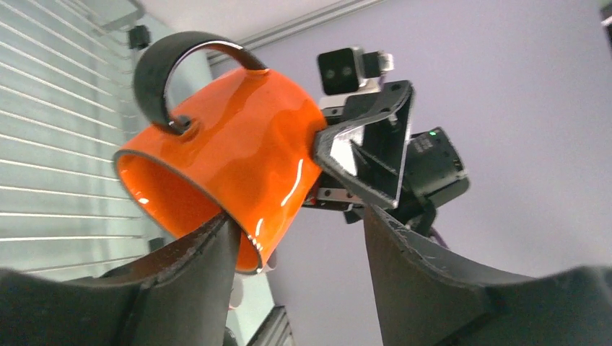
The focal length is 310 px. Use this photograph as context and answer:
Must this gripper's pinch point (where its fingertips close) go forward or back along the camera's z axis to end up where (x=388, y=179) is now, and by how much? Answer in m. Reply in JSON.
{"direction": "forward", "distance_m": 0.059}

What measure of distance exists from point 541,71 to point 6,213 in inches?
38.82

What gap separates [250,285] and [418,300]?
713mm

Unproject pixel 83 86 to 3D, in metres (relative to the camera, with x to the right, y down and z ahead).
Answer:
(-0.308, -0.121, 0.422)

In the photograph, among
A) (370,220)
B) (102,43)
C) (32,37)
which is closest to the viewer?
(370,220)

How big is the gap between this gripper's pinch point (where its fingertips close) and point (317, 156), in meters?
0.03

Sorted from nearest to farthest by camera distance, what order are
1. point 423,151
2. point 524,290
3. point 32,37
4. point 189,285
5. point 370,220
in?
point 524,290, point 189,285, point 370,220, point 423,151, point 32,37

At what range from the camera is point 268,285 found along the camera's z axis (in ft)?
2.69

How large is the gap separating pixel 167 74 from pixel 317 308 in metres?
0.85

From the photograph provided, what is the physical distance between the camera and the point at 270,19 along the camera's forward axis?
0.78m

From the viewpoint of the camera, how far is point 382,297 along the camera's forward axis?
10.8cm

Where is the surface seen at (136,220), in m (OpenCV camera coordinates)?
(-0.247, 0.067, 0.446)

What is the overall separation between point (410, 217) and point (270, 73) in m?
0.22

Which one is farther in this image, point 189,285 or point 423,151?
point 423,151

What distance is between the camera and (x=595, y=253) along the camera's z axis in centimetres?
71.8

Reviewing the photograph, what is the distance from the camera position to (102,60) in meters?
0.47

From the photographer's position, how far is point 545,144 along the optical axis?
0.73 m

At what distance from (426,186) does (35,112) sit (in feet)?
1.41

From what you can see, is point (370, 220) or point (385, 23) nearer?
point (370, 220)

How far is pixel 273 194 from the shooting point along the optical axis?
0.14m

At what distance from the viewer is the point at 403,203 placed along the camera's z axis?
32.0cm

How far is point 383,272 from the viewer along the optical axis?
0.11m

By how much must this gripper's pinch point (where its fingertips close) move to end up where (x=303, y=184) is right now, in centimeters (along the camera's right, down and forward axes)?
(-0.1, -1.3, 0.3)

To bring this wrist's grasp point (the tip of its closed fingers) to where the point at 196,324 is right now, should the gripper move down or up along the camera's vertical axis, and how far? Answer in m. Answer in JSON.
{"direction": "down", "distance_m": 0.021}

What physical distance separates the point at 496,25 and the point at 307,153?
819mm

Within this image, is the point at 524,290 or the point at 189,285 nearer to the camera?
the point at 524,290

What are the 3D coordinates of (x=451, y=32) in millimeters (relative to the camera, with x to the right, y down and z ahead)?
(355, -351, 760)
